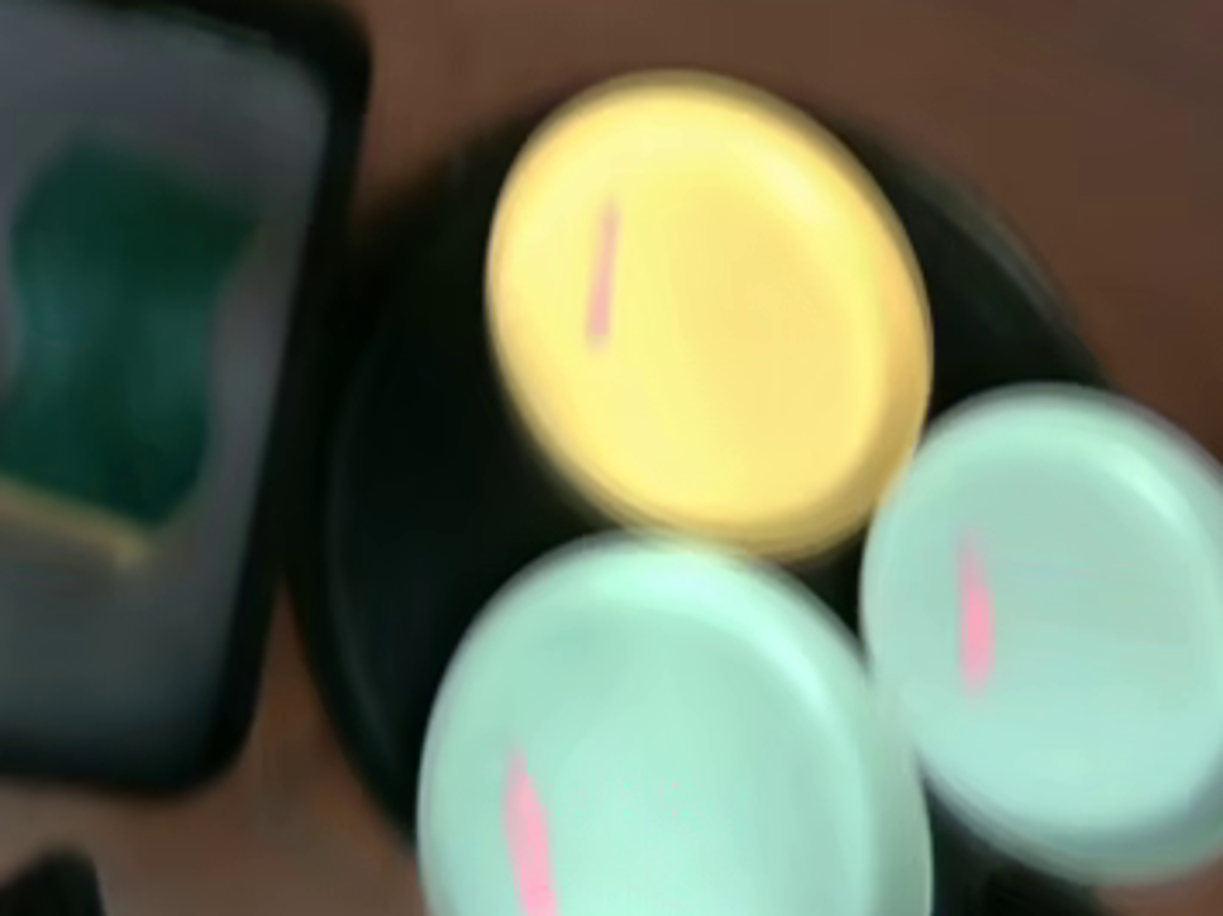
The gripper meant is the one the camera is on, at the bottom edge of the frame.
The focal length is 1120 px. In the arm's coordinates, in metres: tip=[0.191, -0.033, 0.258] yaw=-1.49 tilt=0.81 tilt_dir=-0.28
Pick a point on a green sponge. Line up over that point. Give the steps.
Green sponge: pixel (80, 456)
Going straight down, the gripper lands at: (213, 859)
Offset right in the image: about -0.050 m
Offset up in the image: about 0.111 m
Image right, in the arm's axes = (cos(yaw), sin(yaw)) = (cos(-1.49), sin(-1.49)) = (0.081, -0.997)
Image up, in the arm's axes = (-sin(yaw), cos(yaw)) = (0.997, 0.081)
Move = offset right * image right + offset up * image up = -0.050 * (0.081, -0.997) + 0.111 * (0.997, 0.081) = (0.107, 0.059) m
Target = tip + move = (0.191, -0.033) + (0.107, 0.059) = (0.298, 0.026) m
Distance to move = sqrt(0.107^2 + 0.059^2) = 0.122 m
Lined up before the move (within 0.02 m)? 0.122 >= 0.02, so no
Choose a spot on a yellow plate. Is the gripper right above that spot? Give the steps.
Yellow plate: pixel (707, 294)
Going straight down, the gripper lands at: (213, 859)
Offset right in the image: about 0.167 m
Offset up in the image: about 0.213 m
Image right, in the arm's axes = (cos(yaw), sin(yaw)) = (cos(-1.49), sin(-1.49)) = (0.081, -0.997)
Image up, in the arm's axes = (-sin(yaw), cos(yaw)) = (0.997, 0.081)
Move = offset right * image right + offset up * image up = 0.167 * (0.081, -0.997) + 0.213 * (0.997, 0.081) = (0.226, -0.149) m
Target = tip + move = (0.191, -0.033) + (0.226, -0.149) = (0.417, -0.182) m
Distance to move = sqrt(0.226^2 + (-0.149)^2) = 0.271 m
Lined up (within 0.02 m)? 0.271 >= 0.02, so no
